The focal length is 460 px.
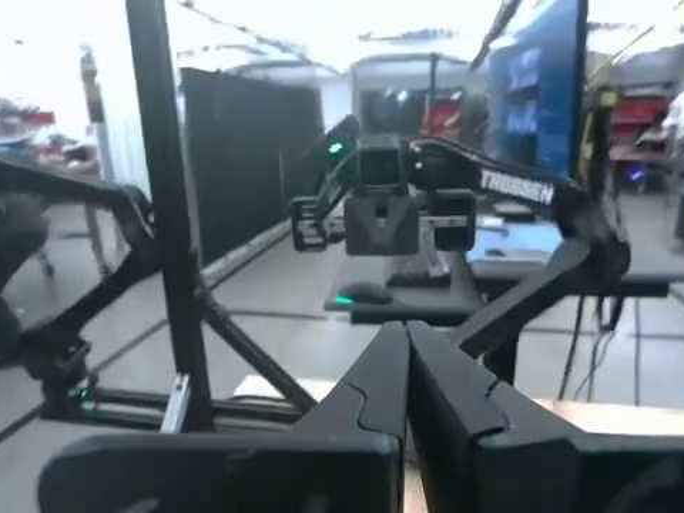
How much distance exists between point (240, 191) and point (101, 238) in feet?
4.222

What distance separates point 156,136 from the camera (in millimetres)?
587

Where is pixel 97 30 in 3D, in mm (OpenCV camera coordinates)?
(-1991, -1845, 3855)

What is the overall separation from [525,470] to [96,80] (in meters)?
4.730

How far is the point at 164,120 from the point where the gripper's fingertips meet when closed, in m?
0.560

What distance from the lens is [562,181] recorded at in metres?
0.540

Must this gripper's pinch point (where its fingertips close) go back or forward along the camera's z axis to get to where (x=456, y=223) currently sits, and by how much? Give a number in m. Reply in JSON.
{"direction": "forward", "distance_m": 0.356}

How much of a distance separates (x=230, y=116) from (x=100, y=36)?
3.876 ft

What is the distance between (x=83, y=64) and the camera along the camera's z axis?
3.934m

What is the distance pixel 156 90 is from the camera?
571 mm

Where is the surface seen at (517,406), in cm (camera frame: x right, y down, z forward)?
(2.5, 2.1, 6.4)

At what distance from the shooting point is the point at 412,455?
0.630 metres

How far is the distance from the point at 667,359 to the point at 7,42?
17.139 ft

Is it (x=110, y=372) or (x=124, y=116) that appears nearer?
(x=110, y=372)

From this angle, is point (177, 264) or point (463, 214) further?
point (177, 264)

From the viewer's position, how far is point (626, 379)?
2253 millimetres

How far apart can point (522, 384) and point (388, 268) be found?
1.464 meters

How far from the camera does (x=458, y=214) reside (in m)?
0.461

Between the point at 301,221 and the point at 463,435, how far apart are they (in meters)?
0.435

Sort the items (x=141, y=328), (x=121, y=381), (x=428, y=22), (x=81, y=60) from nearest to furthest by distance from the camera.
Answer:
1. (x=121, y=381)
2. (x=141, y=328)
3. (x=81, y=60)
4. (x=428, y=22)

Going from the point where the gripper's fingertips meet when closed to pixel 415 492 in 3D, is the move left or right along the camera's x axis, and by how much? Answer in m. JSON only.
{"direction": "right", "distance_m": 0.079}

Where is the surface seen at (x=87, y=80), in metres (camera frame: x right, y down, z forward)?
(-2.138, -1.483, 3.981)

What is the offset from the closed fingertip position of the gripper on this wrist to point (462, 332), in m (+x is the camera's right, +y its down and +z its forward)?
(0.150, 0.085, 0.519)

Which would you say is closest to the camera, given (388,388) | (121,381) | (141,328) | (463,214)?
(388,388)

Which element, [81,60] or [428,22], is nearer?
[81,60]

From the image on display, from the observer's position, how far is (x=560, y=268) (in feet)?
1.905

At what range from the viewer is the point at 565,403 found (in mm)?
751
